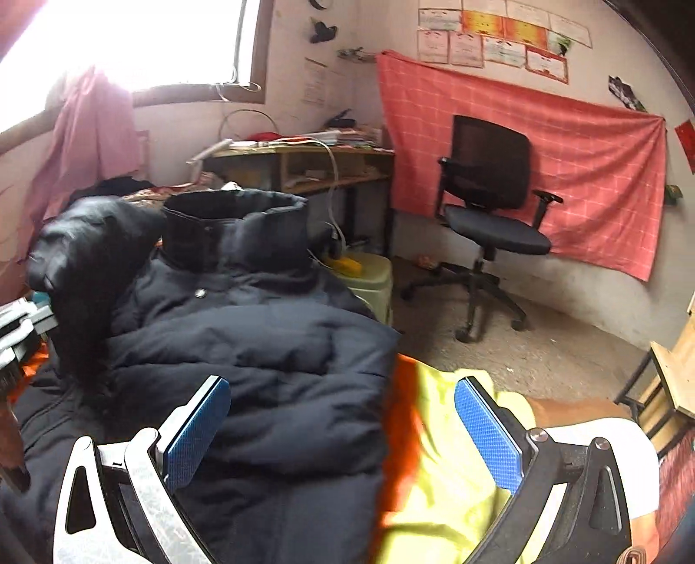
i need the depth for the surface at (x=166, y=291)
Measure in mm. 332 millimetres
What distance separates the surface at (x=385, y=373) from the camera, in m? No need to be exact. 0.27 metres
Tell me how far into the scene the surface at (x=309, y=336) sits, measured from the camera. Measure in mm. 283 millimetres
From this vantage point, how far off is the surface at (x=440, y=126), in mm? 1176 millimetres
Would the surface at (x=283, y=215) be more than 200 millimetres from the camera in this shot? Yes
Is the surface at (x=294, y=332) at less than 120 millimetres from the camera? No
